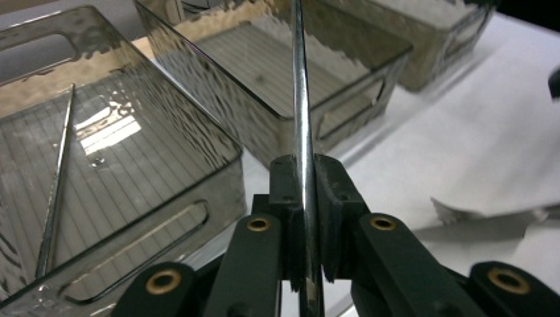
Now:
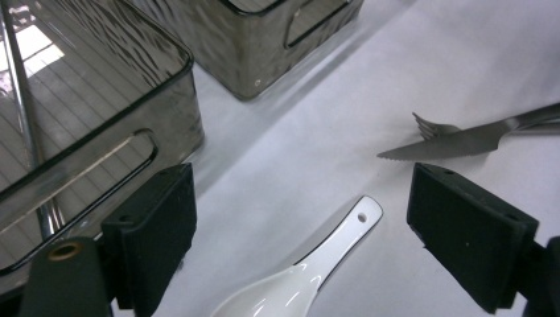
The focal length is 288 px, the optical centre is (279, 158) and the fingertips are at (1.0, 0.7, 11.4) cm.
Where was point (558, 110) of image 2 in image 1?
out of view
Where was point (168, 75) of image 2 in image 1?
[224, 160]
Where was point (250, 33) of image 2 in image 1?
[287, 131]
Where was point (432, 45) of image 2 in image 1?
[455, 138]
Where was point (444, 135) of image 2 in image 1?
[468, 221]
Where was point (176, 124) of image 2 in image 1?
[225, 197]
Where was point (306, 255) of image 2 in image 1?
out of view
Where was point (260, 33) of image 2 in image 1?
[295, 131]
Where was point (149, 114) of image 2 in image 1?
[207, 189]
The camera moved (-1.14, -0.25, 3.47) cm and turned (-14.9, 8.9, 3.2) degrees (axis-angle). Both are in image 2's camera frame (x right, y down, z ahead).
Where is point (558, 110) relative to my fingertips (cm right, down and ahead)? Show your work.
In image 1: out of view, so can't triangulate
Depth ≈ 23.3 cm
Right of the camera ≈ 22.7 cm
Down from the camera ≈ -4.0 cm
Offset = (right, down, depth) − fingertips = (22.7, -4.0, 23.3) − (1.0, 0.7, 11.4) = (21.7, -4.7, 11.9) cm
Between the fingers? no
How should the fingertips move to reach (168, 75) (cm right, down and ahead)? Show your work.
In image 1: (224, 160)
Lens distortion: small, but the point shifts too little to triangulate reliably
Depth ≈ 16.4 cm
Right of the camera = (x − centre x) × depth / focal length = (168 − 279) × 16.4 / 288 = -6.3 cm
Down from the camera = (y − centre y) × depth / focal length = (75 − 158) × 16.4 / 288 = -4.7 cm
Offset = (right, down, depth) − fingertips = (-6.3, -4.7, 16.4) − (1.0, 0.7, 11.4) = (-7.3, -5.4, 5.0) cm
Between the fingers? no
